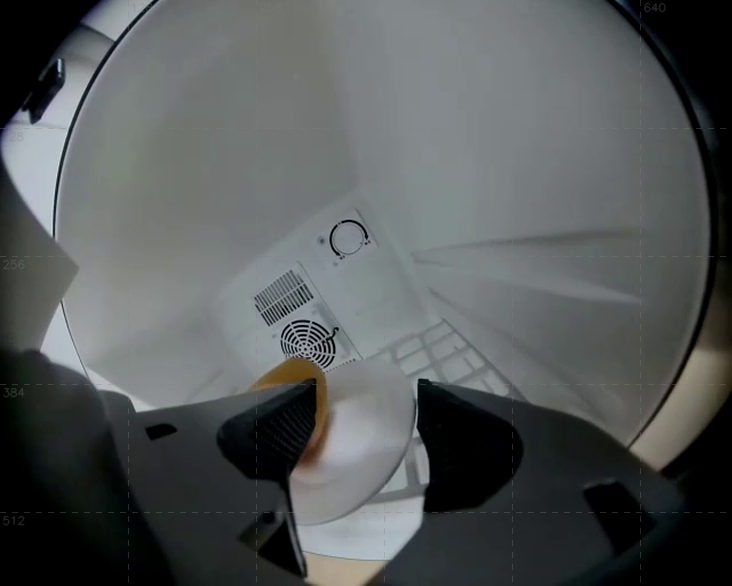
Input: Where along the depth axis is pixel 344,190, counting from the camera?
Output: 16.3 cm
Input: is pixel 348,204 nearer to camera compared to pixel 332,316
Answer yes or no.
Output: Yes
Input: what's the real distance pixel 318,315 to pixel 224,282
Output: 13.9 cm
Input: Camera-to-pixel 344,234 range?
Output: 18.1 cm
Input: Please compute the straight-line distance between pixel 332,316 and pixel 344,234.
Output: 9.7 cm
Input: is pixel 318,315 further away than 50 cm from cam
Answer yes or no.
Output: No
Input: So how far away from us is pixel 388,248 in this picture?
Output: 18.3 cm
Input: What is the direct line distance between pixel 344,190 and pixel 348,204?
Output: 1.5 cm
